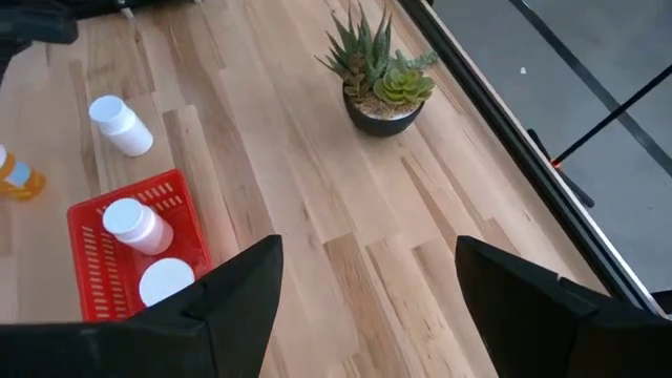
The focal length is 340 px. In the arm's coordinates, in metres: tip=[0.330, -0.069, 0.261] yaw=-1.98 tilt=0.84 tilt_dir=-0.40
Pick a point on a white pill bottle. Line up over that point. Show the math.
White pill bottle: at (121, 124)
Spot straight below the gripper: (352, 329)
Error right in the picture ~ -0.256 m
Error up in the picture ~ 0.201 m
Picture right, in the arm's axes = (cos(yaw), sin(yaw)) = (cos(-1.98), sin(-1.98)) = (-0.398, -0.917)
Picture up, in the arm's axes = (-sin(yaw), cos(yaw)) = (0.917, -0.398)
Move = error right * picture right + error up * picture up = -0.256 * (-0.398, -0.917) + 0.201 * (0.917, -0.398) = (0.286, 0.155) m
New position = tip + move = (0.330, -0.069) + (0.286, 0.155) = (0.616, 0.086) m
Distance to move = sqrt(0.286**2 + 0.155**2) = 0.325 m
Lined up before the move (within 0.02 m)? 0.325 >= 0.02, so no
